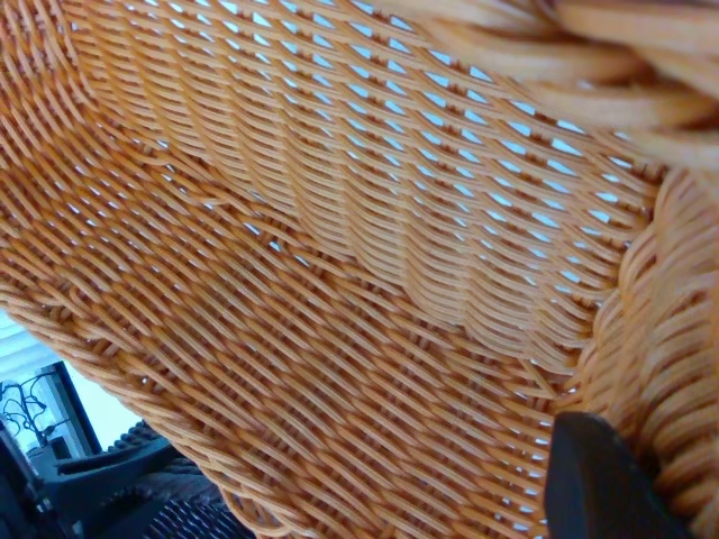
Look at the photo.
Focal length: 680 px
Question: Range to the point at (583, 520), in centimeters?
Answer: 9.2

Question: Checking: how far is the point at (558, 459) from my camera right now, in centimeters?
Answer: 11.8

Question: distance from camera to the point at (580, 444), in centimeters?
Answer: 11.0

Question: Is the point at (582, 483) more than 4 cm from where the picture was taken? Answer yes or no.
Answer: Yes.

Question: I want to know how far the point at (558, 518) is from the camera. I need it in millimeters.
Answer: 114

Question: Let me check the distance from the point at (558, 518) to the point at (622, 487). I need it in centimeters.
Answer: 2.0

